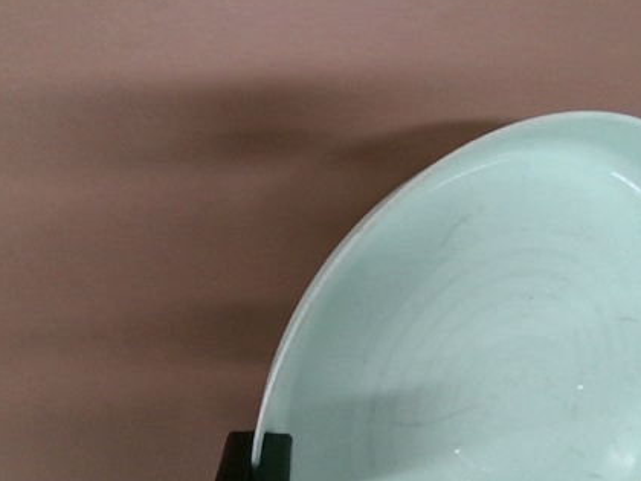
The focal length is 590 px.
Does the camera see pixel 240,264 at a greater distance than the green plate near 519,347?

Yes.

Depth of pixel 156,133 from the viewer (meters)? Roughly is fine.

0.22 m.

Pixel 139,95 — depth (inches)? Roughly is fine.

8 in.

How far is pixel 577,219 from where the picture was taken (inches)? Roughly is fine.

7 in.

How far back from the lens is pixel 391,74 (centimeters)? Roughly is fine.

22 cm.

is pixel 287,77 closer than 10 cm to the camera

No.

